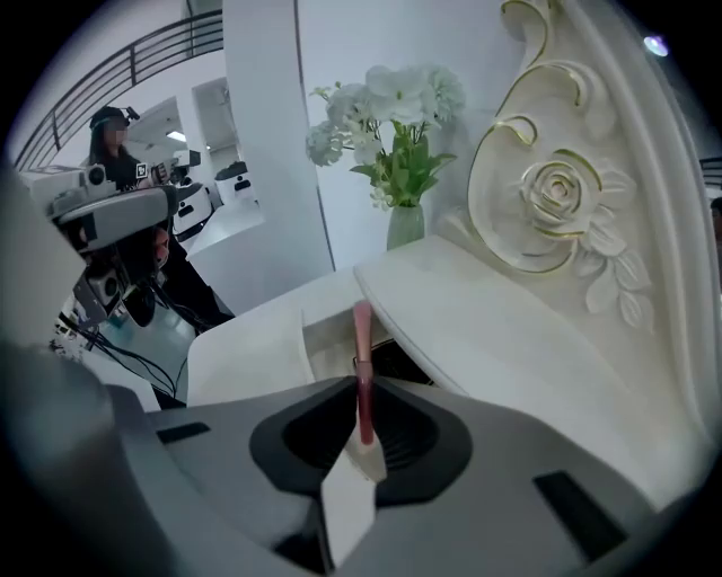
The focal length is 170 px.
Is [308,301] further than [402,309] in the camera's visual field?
Yes

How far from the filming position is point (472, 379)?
0.09 metres

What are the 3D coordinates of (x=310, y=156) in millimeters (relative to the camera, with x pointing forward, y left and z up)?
(127, 48, 125)

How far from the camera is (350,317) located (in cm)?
17.8

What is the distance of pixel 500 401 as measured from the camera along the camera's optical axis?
76 millimetres

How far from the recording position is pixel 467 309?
127 mm

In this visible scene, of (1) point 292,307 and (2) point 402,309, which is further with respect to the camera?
(1) point 292,307

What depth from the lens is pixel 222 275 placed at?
0.62 meters

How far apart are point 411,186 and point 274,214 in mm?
635

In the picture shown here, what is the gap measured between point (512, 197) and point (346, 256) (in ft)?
2.00

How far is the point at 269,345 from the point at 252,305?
70.4 centimetres

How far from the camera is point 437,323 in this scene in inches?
4.75

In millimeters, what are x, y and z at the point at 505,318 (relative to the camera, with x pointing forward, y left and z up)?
(117, -118, -21)

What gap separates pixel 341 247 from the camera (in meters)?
0.69

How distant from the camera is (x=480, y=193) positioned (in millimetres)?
133

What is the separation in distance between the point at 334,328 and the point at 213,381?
19.9 cm

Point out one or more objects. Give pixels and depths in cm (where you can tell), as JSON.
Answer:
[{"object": "slim pink makeup tube", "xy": [360, 337]}, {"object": "open drawer", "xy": [329, 339], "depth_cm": 18.3}]

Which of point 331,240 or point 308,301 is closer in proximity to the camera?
point 308,301
